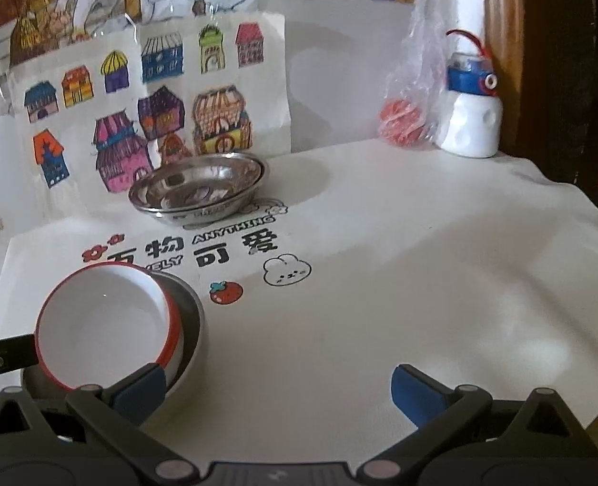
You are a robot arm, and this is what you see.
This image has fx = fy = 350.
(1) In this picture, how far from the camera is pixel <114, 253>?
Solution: 0.342 m
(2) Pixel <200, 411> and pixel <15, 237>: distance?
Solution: 0.421 m
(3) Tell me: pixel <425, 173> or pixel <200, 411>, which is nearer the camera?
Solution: pixel <200, 411>
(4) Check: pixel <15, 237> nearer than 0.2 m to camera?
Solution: no
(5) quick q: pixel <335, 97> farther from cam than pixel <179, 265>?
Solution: yes
